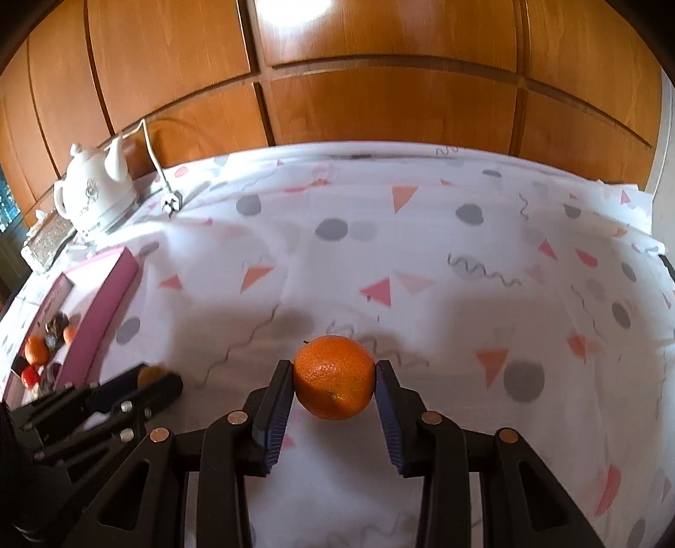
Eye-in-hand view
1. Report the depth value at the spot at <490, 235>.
22.4 centimetres.
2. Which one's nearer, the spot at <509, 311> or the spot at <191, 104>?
The spot at <509, 311>.
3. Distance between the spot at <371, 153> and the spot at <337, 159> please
5.0 centimetres.
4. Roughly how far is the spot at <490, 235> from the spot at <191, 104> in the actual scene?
48.5 centimetres.
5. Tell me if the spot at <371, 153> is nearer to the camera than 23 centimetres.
No.
